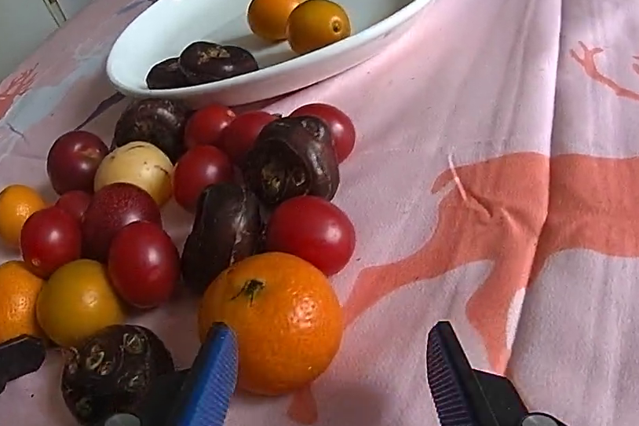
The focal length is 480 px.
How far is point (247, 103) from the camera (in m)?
0.259
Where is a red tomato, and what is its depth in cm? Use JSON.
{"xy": [306, 227], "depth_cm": 16.6}
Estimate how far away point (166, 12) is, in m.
0.381
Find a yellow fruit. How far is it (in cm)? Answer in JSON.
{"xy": [79, 302], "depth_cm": 16.4}
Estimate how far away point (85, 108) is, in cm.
36.0
